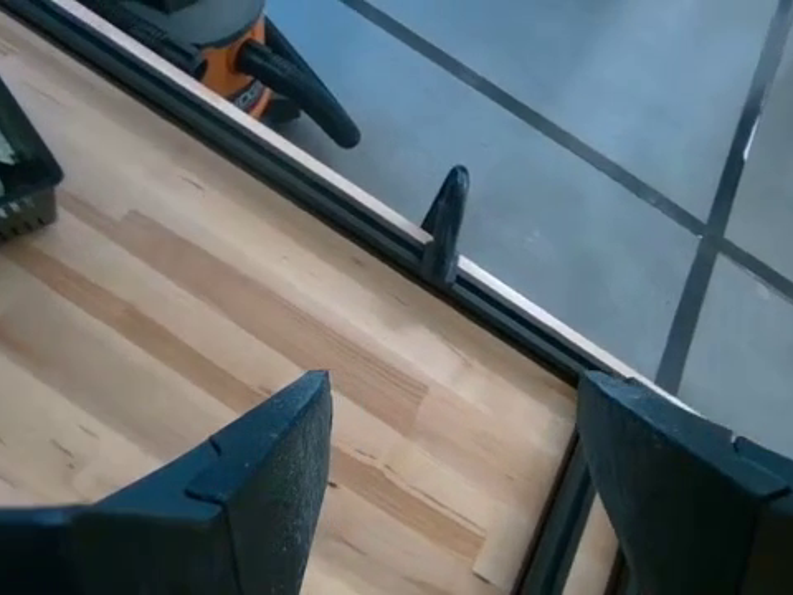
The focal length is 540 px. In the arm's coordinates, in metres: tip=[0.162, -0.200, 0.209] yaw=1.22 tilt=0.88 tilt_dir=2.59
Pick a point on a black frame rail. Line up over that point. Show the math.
Black frame rail: pixel (369, 215)
Spot straight below the gripper: (339, 515)
Error right in the picture ≈ 0.006 m
Error up in the picture ≈ 0.195 m
Picture right, in the arm's axes = (cos(yaw), sin(yaw)) = (cos(1.22), sin(1.22)) = (0.344, 0.939)
Picture up, in the arm's axes = (-sin(yaw), cos(yaw)) = (-0.939, 0.344)
Move = error right × picture right + error up × picture up = 0.006 × (0.344, 0.939) + 0.195 × (-0.939, 0.344) = (-0.181, 0.073) m
New position = tip + move = (0.162, -0.200) + (-0.181, 0.073) = (-0.019, -0.127) m
Distance to move = √((-0.181)² + 0.073²) = 0.195 m
Lined up to begin with (within 0.02 m)? 0.195 ≥ 0.02, so no
